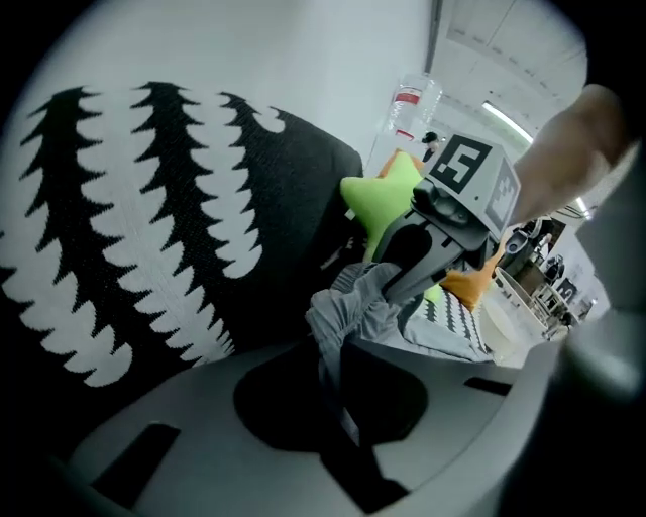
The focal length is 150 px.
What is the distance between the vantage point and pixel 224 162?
0.301ft

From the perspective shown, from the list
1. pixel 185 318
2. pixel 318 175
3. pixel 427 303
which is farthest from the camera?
pixel 427 303

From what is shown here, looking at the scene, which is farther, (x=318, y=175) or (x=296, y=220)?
(x=318, y=175)

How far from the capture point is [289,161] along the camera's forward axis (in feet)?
0.525

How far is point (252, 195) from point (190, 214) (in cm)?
5.9

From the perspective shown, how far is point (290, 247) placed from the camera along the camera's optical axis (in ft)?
0.659

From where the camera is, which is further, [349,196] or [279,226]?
[349,196]

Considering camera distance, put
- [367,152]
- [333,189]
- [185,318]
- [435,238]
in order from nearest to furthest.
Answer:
[185,318] < [435,238] < [333,189] < [367,152]

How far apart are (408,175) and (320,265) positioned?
0.309 m

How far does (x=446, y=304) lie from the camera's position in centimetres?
34.2

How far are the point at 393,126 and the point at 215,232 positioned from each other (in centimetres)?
114.9

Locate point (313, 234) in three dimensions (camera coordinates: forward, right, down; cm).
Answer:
(25.4, -1.3, -4.4)

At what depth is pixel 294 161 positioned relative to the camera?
16.8 cm

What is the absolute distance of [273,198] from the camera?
0.151 m

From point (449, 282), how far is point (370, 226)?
0.324 metres

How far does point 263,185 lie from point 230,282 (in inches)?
3.83

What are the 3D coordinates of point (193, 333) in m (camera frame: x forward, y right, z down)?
(0.095, -0.104, 0.059)

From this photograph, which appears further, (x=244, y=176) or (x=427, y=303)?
(x=427, y=303)

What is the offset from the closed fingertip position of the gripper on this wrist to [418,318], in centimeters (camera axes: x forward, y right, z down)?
(17.6, 20.2, 7.1)

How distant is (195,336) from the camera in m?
0.097

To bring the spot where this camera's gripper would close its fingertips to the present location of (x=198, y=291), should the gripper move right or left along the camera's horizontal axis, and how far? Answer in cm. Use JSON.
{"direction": "left", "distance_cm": 10.2}

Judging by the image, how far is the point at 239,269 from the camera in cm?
13.1

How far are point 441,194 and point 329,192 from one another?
0.646ft

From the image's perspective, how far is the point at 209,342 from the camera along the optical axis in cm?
11.1

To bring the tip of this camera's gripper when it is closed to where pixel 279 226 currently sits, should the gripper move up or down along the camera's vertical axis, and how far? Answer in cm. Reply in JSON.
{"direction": "up", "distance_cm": 9.3}

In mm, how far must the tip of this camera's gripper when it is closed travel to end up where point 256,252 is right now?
103

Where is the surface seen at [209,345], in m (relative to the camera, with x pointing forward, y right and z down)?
(0.111, -0.103, 0.078)
